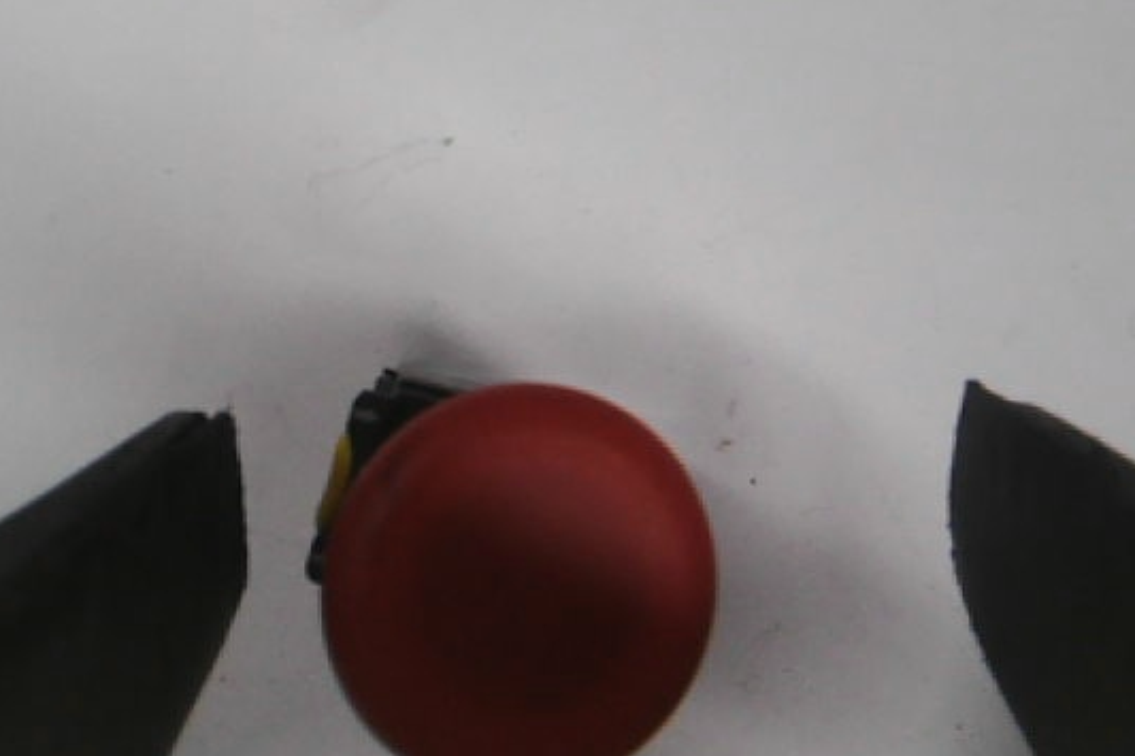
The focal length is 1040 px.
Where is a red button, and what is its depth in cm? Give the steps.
Pixel: (520, 569)
Endpoints: (324, 587), (714, 587)
Size in the image = 714 - 324 = 390 px
Actual size: about 3.8 cm
Depth = focal length * actual size / size in the image = 1040 * 3.8 / 390 = 10.1 cm
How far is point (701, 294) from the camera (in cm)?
18.6
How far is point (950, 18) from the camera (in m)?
0.20
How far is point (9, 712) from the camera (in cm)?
7.3
